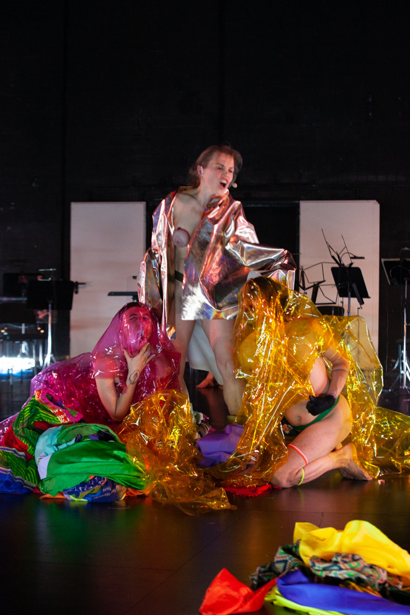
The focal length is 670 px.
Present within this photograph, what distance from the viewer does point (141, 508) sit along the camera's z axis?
2.11 meters

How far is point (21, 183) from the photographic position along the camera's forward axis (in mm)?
8172

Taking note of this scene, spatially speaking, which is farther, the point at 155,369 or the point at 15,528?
the point at 155,369

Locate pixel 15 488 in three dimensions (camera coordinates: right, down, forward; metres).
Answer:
(-0.65, 0.62, 2.29)

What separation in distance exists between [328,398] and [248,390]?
0.28m

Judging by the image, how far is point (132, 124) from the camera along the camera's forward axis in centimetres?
805

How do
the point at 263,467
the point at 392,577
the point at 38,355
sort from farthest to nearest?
the point at 38,355
the point at 263,467
the point at 392,577

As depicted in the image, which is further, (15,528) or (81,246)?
(81,246)

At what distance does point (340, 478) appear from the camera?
2541mm

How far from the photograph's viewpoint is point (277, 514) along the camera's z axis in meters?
2.03

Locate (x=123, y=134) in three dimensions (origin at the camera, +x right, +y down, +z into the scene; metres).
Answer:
(-0.98, -2.08, 8.06)

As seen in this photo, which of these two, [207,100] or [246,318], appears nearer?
[246,318]

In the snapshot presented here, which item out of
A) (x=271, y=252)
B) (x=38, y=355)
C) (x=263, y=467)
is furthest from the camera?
(x=38, y=355)

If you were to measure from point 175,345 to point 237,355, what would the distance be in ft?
2.20

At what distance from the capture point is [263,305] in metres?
2.45

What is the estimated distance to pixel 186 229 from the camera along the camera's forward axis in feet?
10.2

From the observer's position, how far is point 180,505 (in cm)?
211

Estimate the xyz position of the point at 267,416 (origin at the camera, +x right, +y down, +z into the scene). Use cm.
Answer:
(22, 38, 234)

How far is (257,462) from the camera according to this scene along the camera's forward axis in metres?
2.33

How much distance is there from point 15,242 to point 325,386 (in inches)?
250

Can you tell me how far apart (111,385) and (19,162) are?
6297mm

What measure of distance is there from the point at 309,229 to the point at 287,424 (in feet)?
17.2

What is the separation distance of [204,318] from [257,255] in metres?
0.38
